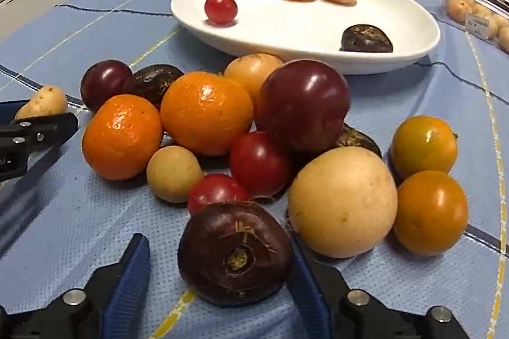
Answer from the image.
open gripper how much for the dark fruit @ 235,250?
Somewhere near 40 millimetres.

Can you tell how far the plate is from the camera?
I'd estimate 259 millimetres.

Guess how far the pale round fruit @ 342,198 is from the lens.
100 millimetres, roughly.

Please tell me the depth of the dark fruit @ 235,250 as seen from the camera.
Looks like 97 millimetres.

